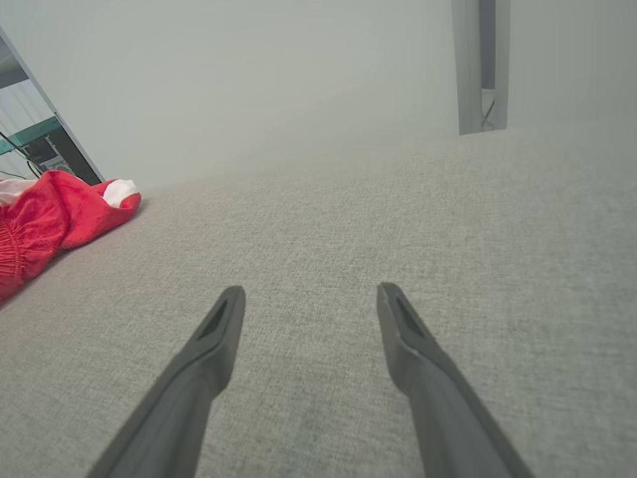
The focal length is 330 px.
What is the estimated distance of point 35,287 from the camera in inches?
10.59

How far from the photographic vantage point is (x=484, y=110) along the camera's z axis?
20.67 inches

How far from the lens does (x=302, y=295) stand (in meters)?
0.15

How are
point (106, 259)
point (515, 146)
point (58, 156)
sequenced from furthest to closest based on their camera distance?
point (58, 156) → point (106, 259) → point (515, 146)

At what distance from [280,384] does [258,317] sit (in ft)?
0.13

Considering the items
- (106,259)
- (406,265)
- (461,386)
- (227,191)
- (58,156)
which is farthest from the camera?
(58,156)

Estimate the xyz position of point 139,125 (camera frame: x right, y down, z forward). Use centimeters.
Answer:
(-45.0, -28.6, 79.6)

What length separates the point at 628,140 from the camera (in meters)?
0.19

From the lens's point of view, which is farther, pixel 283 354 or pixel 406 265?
pixel 406 265

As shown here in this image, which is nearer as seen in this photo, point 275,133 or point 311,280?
point 311,280

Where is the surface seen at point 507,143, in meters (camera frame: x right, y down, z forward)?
(0.135, -0.068, 0.237)

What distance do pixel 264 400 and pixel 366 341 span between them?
4.2 cm

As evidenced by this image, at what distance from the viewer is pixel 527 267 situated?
0.423ft

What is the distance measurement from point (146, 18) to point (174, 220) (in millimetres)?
562

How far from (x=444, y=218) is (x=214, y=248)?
5.77 inches

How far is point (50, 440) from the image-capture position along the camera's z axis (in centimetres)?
13.0

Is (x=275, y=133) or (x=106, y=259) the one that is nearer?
(x=106, y=259)

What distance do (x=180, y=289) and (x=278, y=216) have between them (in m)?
0.08

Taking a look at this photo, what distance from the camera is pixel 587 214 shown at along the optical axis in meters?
0.14

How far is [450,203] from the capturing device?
183 millimetres

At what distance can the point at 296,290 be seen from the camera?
0.520 ft

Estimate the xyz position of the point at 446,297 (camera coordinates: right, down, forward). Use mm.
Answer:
(49, 23, 128)

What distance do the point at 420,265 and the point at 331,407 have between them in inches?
2.84
